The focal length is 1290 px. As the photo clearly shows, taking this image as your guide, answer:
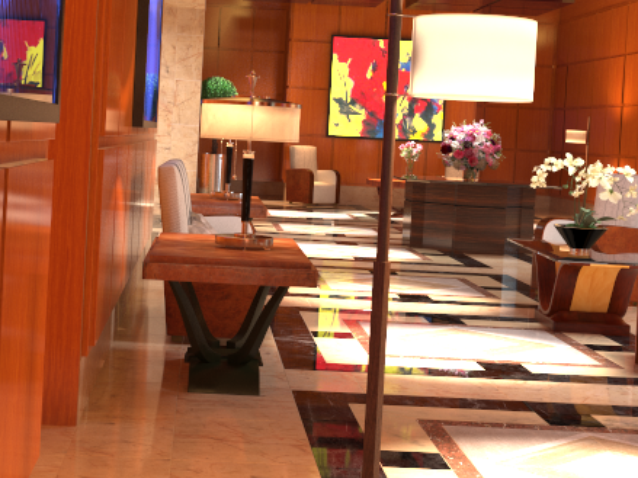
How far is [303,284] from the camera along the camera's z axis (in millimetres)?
5348

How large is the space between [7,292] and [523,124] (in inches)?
883

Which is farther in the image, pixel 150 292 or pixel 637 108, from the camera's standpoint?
pixel 637 108

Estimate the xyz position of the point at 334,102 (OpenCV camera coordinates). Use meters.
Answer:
(0.27, -2.32, 21.78)

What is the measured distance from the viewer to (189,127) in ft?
55.7

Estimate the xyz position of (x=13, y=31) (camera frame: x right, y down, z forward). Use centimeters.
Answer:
(-50, -34, 206)

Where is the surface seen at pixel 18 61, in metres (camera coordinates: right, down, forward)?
(-0.51, -0.30, 2.13)

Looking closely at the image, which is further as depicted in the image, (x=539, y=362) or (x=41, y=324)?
(x=539, y=362)

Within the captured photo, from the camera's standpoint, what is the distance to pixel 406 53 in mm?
21818

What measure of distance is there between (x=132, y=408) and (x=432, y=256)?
800 centimetres

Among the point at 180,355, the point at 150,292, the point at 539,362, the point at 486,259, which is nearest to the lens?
the point at 180,355

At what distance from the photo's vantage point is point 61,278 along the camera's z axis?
4.77 m

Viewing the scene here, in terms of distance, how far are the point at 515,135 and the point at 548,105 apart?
2.76ft

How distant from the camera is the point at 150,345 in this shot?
22.0 ft

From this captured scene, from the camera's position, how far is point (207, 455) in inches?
178

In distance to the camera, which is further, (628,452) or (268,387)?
(268,387)

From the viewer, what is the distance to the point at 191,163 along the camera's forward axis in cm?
1703

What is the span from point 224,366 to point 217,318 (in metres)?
1.09

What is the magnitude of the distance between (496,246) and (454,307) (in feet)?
15.0

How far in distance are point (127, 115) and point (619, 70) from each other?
51.6ft

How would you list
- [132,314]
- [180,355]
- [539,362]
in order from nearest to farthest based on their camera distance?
1. [180,355]
2. [539,362]
3. [132,314]

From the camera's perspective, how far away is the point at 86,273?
481 centimetres

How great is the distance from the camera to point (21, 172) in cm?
261
